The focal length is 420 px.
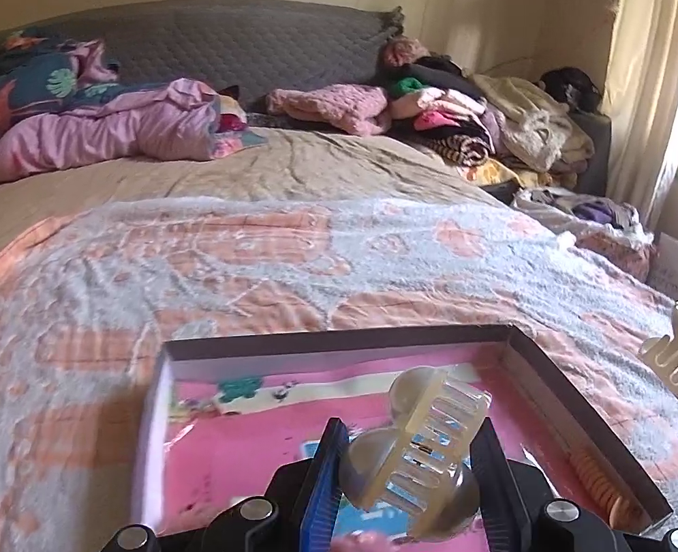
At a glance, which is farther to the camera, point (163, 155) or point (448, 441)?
point (163, 155)

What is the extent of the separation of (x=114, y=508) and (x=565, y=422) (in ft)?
1.067

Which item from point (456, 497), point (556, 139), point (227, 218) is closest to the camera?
point (456, 497)

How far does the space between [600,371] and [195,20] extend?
6.587ft

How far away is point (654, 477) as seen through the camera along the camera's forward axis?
0.743ft

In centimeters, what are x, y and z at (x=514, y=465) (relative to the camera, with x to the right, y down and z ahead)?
(4.0, 4.3, 8.3)

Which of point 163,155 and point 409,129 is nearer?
point 163,155

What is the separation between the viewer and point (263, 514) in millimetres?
73

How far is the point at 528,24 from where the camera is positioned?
2089mm

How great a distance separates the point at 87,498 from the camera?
0.199m

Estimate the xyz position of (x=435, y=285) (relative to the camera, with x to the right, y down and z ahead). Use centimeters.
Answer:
(11.4, 1.1, 49.2)

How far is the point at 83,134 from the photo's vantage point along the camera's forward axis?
999mm

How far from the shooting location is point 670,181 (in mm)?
1354

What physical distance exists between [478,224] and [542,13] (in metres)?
2.226

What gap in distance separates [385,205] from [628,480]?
597 mm

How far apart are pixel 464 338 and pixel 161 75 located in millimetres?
1843

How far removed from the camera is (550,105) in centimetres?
161.6

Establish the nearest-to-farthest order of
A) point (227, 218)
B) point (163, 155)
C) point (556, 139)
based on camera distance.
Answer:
point (227, 218)
point (163, 155)
point (556, 139)

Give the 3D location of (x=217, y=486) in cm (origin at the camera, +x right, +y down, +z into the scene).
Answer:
(-7.8, 12.3, 22.4)

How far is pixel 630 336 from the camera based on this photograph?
1.396 ft

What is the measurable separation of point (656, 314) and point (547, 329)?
0.243 metres

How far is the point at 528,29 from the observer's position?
2.108 m

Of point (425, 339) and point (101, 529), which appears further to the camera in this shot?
point (425, 339)
